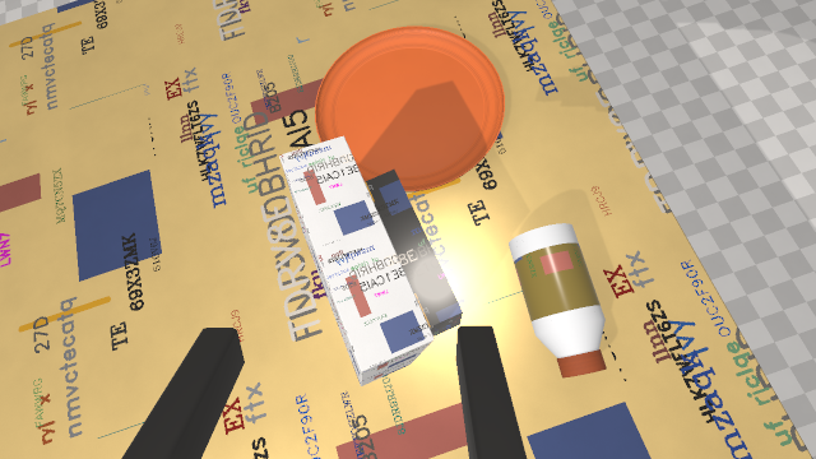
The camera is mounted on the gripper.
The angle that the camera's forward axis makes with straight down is 19°.
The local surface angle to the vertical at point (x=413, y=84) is 90°.
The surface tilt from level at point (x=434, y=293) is 0°.
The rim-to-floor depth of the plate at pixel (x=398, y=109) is 0.4 inches.
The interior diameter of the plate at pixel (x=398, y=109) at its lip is 6.7 inches.
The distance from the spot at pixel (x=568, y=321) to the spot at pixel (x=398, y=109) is 9.3 inches.
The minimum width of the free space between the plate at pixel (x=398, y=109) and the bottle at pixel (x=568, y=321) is 2.8 inches.
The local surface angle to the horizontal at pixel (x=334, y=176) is 12°.
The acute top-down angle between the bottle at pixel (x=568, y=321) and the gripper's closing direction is 79°.
